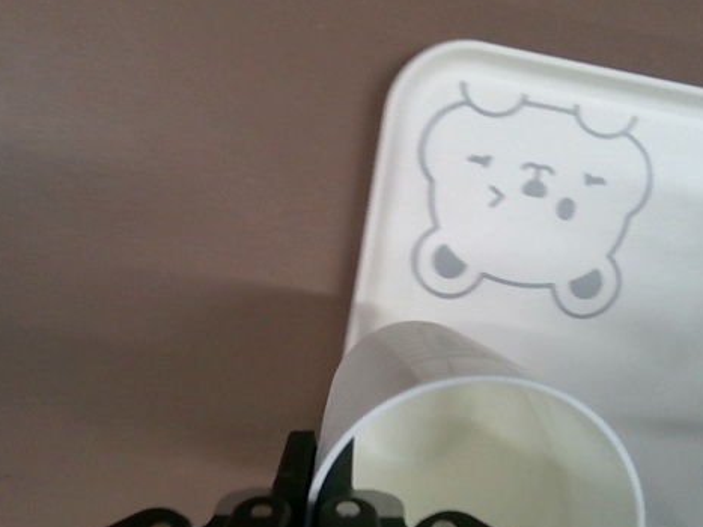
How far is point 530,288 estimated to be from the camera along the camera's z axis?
250 mm

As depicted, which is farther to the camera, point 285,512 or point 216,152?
point 216,152

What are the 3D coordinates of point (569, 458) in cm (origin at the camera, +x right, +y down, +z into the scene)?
(6.1, 5.5, 16.3)

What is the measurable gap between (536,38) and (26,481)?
0.923 ft

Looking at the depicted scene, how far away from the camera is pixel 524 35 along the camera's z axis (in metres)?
0.242

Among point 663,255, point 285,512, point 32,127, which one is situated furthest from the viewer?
point 663,255

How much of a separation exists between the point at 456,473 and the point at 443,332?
51 mm

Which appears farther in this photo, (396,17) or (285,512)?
(396,17)

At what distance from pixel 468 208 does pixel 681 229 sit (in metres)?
0.097

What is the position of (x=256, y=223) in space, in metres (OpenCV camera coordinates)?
(-0.039, -0.016, 0.239)

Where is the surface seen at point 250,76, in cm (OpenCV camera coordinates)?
(-4.0, -7.5, 23.4)

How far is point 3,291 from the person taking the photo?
234 millimetres

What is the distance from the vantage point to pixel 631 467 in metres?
0.137

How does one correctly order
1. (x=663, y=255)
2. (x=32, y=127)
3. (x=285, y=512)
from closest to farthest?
(x=285, y=512)
(x=32, y=127)
(x=663, y=255)

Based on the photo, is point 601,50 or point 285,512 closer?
point 285,512

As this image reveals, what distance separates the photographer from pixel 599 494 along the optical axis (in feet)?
0.486

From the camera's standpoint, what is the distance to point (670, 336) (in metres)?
0.258

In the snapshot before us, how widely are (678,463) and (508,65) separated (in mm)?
194

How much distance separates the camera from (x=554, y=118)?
244mm

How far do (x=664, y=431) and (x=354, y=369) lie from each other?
166 mm

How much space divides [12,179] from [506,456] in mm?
214

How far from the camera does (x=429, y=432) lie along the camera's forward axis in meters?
0.226

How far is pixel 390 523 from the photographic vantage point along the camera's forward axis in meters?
0.123
